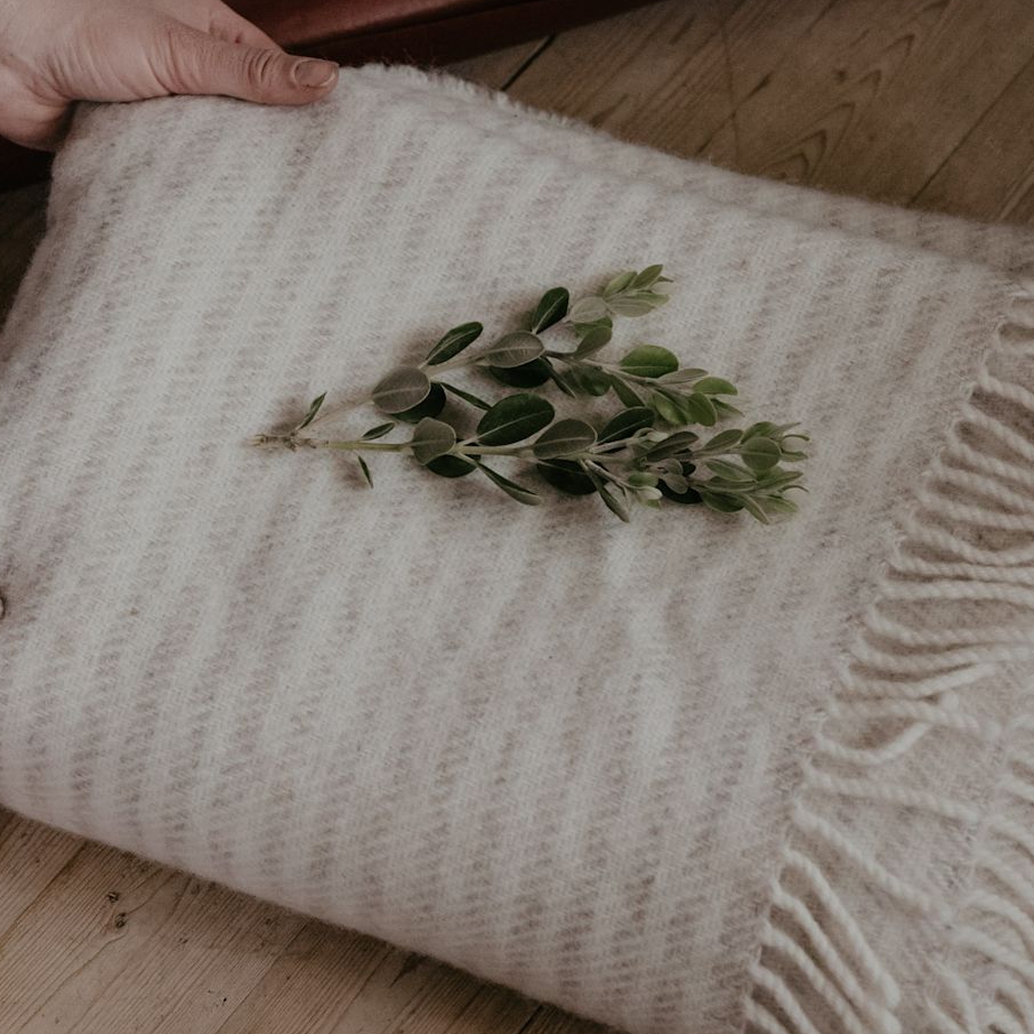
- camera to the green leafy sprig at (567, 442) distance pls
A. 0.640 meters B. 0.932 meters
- B
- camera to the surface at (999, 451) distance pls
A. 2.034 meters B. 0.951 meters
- B
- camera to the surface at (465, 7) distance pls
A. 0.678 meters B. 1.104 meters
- B
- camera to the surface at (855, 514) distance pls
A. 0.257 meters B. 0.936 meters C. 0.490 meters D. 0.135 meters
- B
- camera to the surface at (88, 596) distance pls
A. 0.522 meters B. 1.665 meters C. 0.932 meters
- C
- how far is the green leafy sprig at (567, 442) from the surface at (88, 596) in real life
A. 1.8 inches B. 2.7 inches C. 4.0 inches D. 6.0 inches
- D
